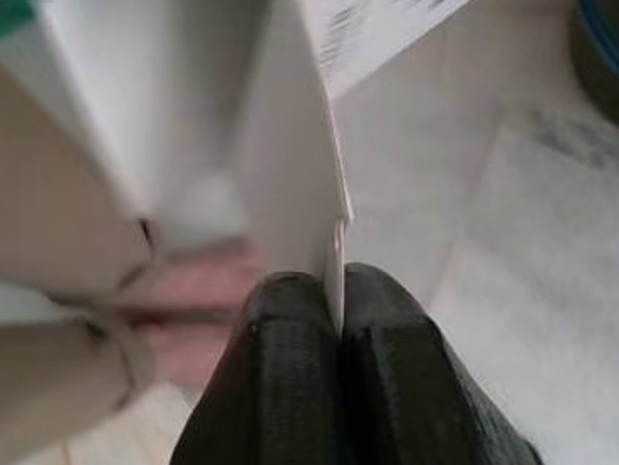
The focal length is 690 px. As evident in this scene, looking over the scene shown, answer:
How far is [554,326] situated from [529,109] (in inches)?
8.66

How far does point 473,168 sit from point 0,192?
1.584ft

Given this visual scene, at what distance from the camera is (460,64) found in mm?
729

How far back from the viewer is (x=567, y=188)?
692 mm

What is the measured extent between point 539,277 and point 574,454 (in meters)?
0.17

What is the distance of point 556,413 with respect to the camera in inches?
25.88

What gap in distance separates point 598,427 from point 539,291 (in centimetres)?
13.6

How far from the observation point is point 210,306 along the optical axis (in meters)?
0.68

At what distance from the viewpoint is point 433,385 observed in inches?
2.58

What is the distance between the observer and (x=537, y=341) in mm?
672

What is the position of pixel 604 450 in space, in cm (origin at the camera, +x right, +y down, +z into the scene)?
(27.4, 20.4, 64.5)

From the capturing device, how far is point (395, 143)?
2.379ft

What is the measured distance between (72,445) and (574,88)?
0.65 meters

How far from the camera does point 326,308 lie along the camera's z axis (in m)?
0.08

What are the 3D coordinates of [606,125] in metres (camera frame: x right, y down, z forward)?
(0.294, -0.107, 0.697)

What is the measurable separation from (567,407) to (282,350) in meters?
0.66

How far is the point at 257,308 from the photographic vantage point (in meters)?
0.08

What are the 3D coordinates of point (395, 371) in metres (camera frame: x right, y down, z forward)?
(0.008, 0.014, 0.067)
